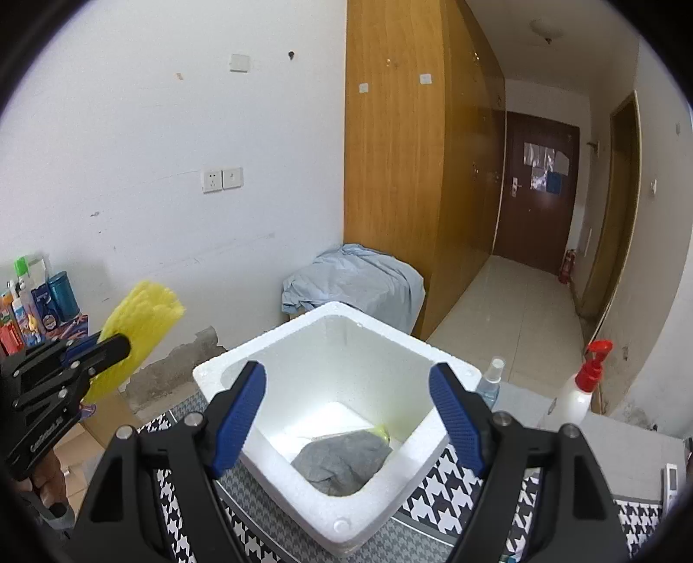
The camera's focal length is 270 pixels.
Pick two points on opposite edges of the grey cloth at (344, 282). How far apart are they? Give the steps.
True size ≈ 67.9 cm
Edges: (294, 274), (424, 295)
Apparent size = √((424 - 294)² + (295 - 274)²) = 132 px
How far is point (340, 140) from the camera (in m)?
1.313
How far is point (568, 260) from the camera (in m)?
2.441
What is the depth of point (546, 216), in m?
2.596
